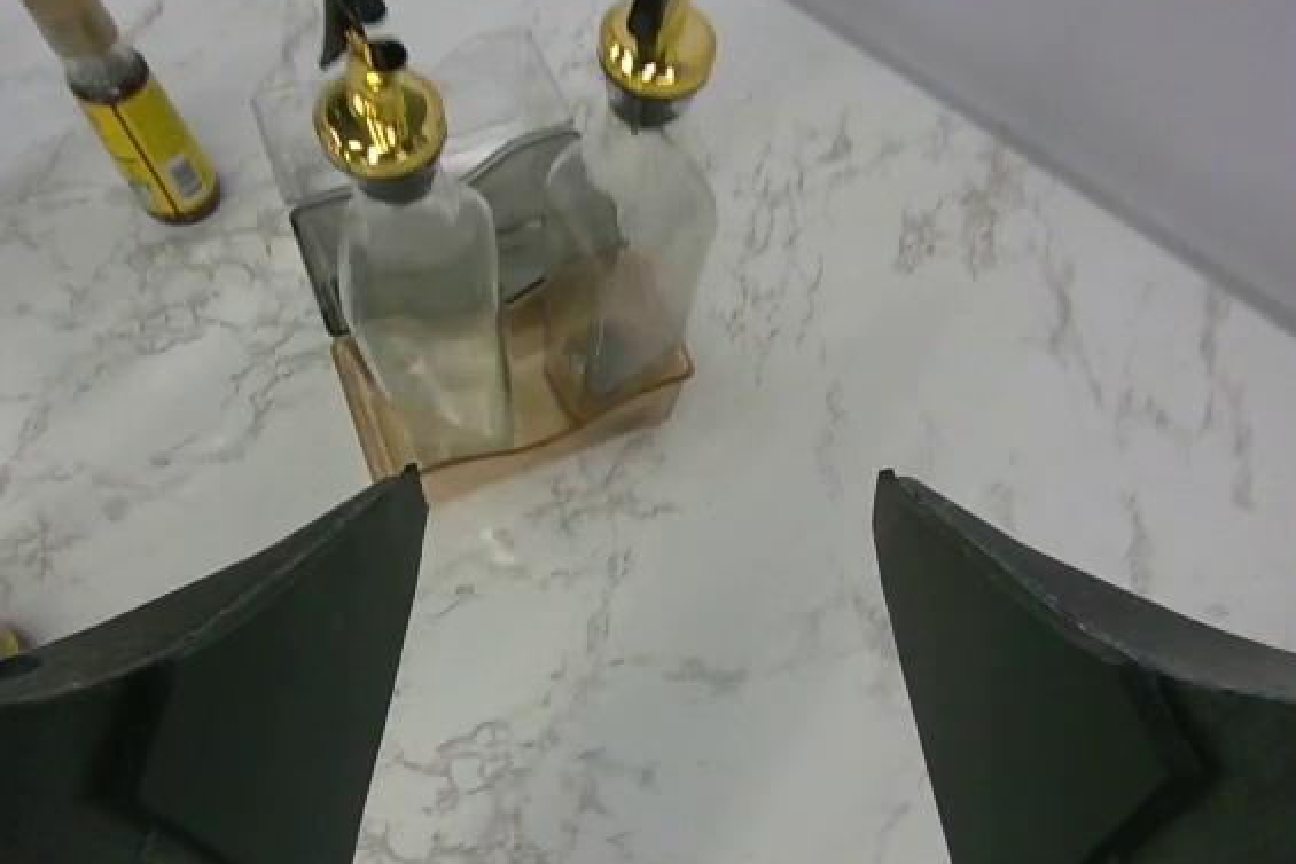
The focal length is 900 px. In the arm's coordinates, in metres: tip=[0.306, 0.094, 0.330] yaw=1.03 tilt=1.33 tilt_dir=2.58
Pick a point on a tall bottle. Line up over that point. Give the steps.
Tall bottle: pixel (631, 202)
Spot straight below the gripper: (578, 710)
Error right in the picture ≈ 0.006 m
Error up in the picture ≈ 0.145 m
Picture right, in the arm's axes = (cos(yaw), sin(yaw)) = (cos(1.03), sin(1.03)) = (0.515, 0.857)
Picture up, in the arm's axes = (-sin(yaw), cos(yaw)) = (-0.857, 0.515)
Move = error right × picture right + error up × picture up = 0.006 × (0.515, 0.857) + 0.145 × (-0.857, 0.515) = (-0.121, 0.080) m
New position = tip + move = (0.306, 0.094) + (-0.121, 0.080) = (0.185, 0.174) m
Distance to move = √((-0.121)² + 0.080²) = 0.145 m
Lined up to begin with (within 0.02 m)? 0.145 ≥ 0.02, so no
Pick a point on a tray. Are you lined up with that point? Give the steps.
Tray: pixel (547, 432)
Spot straight below the gripper: (578, 710)
Error right in the picture ≈ -0.022 m
Error up in the picture ≈ 0.142 m
Picture right, in the arm's axes = (cos(yaw), sin(yaw)) = (cos(1.03), sin(1.03)) = (0.515, 0.857)
Picture up, in the arm's axes = (-sin(yaw), cos(yaw)) = (-0.857, 0.515)
Move = error right × picture right + error up × picture up = -0.022 × (0.515, 0.857) + 0.142 × (-0.857, 0.515) = (-0.133, 0.054) m
New position = tip + move = (0.306, 0.094) + (-0.133, 0.054) = (0.173, 0.148) m
Distance to move = √((-0.133)² + 0.054²) = 0.144 m
Lined up (within 0.02 m)? 0.144 ≥ 0.02, so no
